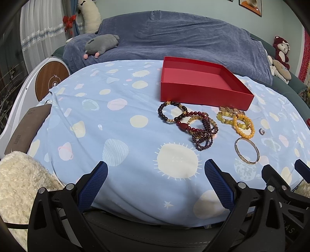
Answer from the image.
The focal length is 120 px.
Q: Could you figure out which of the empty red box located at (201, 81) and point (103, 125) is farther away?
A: the empty red box located at (201, 81)
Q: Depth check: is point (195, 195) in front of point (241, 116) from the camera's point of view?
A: yes
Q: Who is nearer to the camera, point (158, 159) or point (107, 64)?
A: point (158, 159)
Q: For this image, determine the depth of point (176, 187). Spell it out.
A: fourteen centimetres
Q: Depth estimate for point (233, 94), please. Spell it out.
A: twenty-three centimetres
